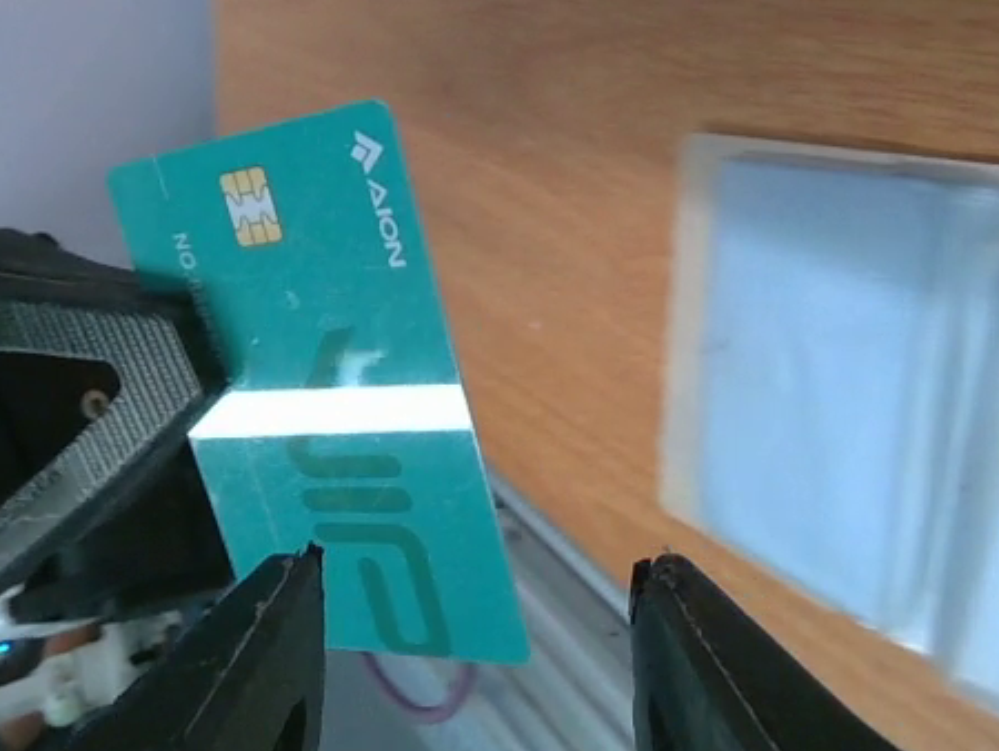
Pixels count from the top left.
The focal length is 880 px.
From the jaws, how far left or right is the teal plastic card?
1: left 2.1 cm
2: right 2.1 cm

1

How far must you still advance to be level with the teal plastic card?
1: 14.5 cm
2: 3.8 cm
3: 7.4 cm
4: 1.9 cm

2

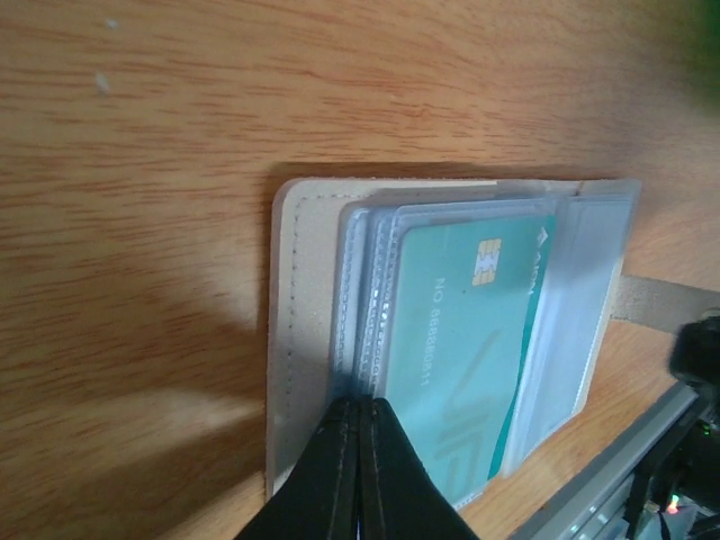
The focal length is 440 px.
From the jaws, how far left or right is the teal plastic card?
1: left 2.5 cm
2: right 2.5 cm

2

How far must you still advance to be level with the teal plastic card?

2.2 cm

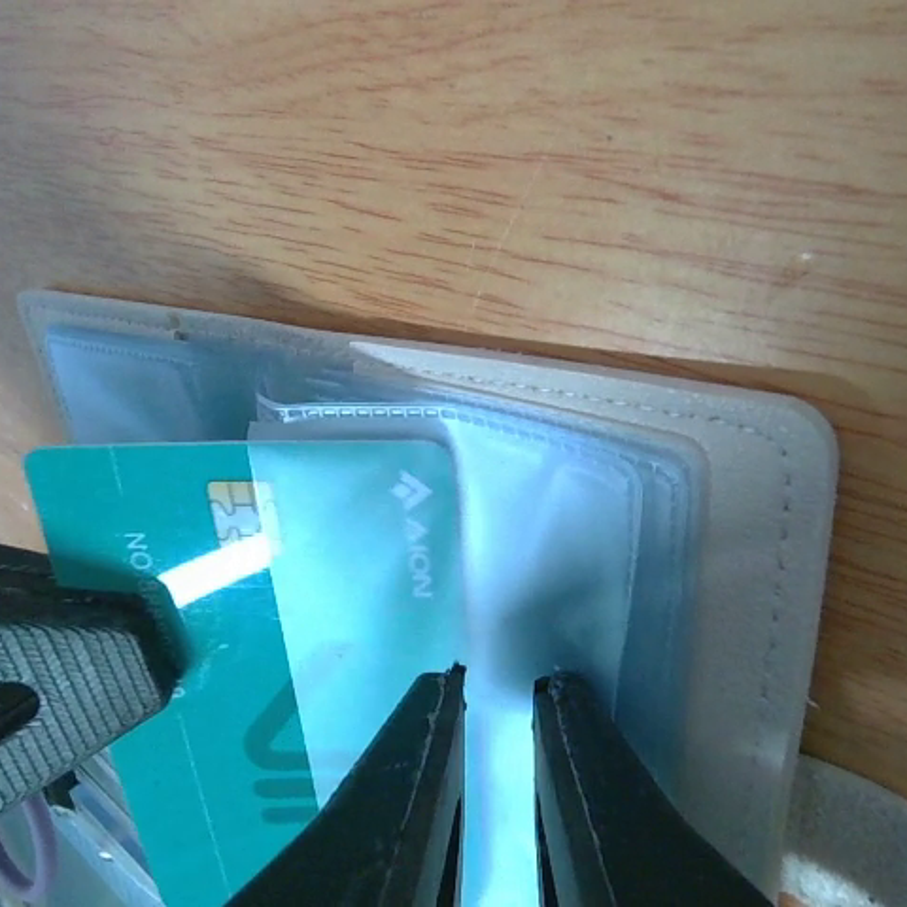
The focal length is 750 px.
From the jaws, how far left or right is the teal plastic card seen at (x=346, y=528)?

Left 1.9 cm

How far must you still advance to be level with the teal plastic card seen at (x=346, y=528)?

0.7 cm

